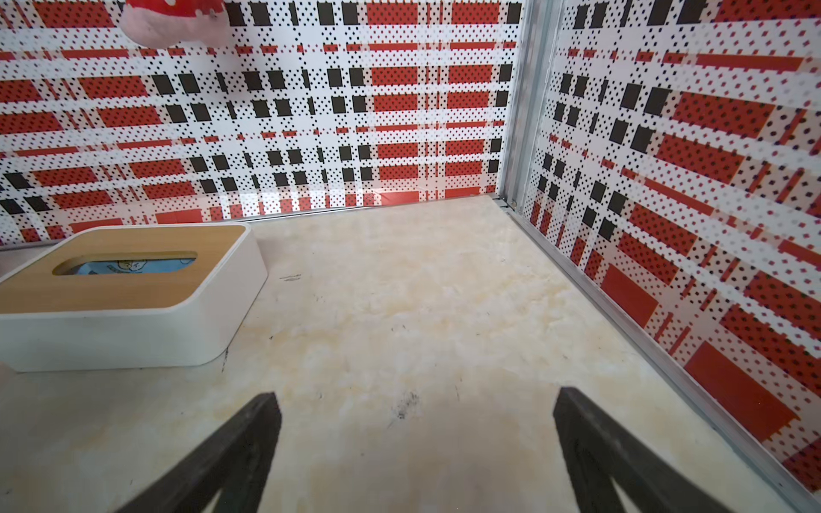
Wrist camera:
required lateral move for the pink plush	left
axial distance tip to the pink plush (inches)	10.3
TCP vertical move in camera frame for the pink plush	up
